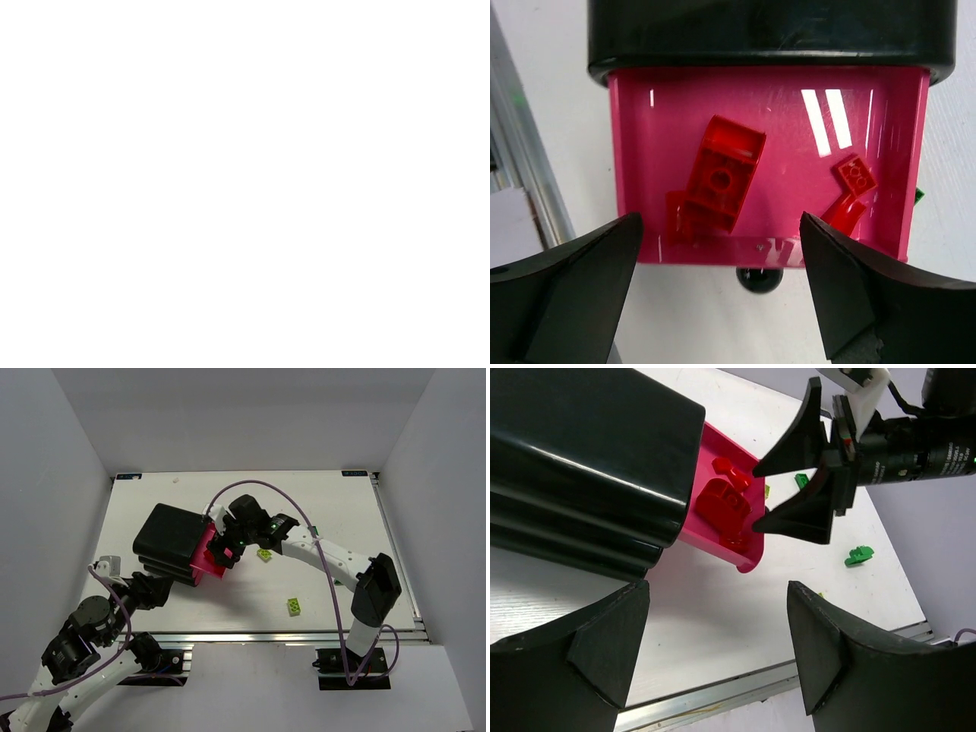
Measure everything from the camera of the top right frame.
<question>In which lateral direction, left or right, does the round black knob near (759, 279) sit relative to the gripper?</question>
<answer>I'm going with right.</answer>
